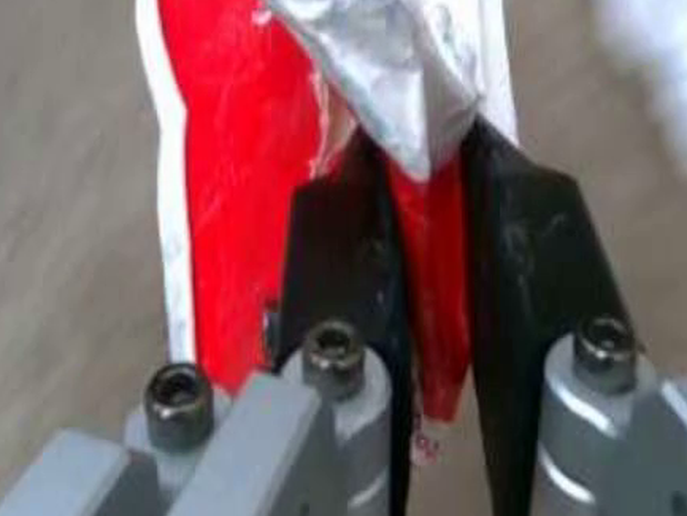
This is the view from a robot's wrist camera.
1. Find the depth of the spot at pixel (x=241, y=142). I need it in cm. Reply in plain English.
Its depth is about 14.0 cm.
2. What's the depth to the spot at pixel (x=73, y=129) (cm)? Reply in plain English.
32.4 cm.
3. i need the depth for the spot at pixel (x=18, y=454)
I need it in cm. Reply in plain English.
Somewhere near 27.2 cm.
